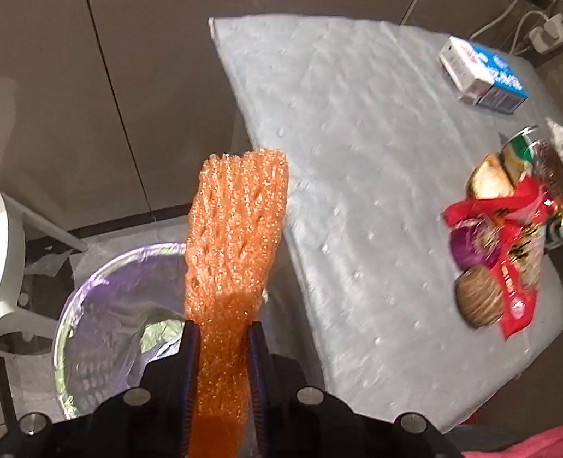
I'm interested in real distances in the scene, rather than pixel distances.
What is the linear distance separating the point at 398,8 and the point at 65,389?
66.8cm

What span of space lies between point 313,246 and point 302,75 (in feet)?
0.500

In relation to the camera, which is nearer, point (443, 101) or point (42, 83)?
point (443, 101)

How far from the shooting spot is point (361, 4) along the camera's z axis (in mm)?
396

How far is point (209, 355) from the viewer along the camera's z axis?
110mm

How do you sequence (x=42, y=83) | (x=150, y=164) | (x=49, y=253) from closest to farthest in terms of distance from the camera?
1. (x=42, y=83)
2. (x=150, y=164)
3. (x=49, y=253)

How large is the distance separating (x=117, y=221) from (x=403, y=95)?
777 millimetres

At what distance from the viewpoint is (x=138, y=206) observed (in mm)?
786

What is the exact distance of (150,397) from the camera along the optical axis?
68 millimetres

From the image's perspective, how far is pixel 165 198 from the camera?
2.603ft

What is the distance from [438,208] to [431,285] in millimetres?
64

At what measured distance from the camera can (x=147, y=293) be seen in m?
0.384

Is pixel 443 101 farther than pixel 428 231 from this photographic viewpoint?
Yes

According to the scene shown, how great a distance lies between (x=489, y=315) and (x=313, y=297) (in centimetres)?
13.3

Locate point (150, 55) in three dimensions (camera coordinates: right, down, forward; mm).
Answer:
(-164, -238, 385)

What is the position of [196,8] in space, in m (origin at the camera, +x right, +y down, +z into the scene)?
(-0.090, -0.272, 0.338)

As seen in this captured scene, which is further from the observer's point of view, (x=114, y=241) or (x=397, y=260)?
(x=114, y=241)

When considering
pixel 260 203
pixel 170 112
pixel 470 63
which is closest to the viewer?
pixel 260 203

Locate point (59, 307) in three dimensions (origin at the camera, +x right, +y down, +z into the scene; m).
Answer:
(-0.616, 0.217, 0.774)

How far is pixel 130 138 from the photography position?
0.537 m

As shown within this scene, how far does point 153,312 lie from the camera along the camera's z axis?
488 mm

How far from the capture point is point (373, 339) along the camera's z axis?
201 mm

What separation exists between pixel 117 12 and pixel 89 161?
329mm
